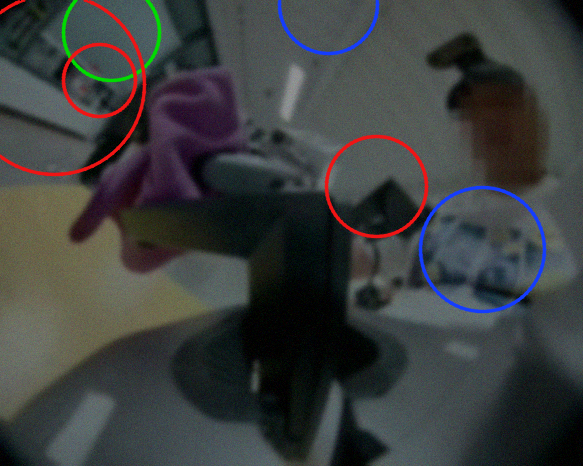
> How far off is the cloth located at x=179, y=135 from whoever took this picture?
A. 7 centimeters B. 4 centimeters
A
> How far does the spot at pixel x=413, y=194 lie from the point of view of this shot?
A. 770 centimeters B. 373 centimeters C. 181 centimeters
C
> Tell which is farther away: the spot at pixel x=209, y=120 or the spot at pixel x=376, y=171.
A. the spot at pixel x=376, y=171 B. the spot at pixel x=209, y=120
A
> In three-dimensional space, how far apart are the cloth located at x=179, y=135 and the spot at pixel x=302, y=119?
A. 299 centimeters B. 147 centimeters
A
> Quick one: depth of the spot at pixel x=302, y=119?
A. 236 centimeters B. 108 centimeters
A
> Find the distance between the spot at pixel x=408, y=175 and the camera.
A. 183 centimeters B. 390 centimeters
A
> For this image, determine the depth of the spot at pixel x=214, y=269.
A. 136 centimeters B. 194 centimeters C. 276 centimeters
B
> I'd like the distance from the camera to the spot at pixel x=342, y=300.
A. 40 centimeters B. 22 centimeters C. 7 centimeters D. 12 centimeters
C
